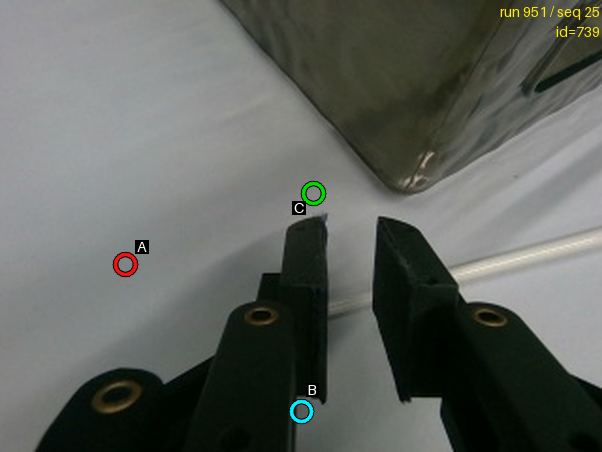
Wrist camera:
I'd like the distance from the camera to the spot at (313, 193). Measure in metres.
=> About 0.139 m
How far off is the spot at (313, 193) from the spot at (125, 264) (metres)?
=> About 0.063 m
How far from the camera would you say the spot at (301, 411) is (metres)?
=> About 0.108 m
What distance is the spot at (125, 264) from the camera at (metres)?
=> About 0.123 m
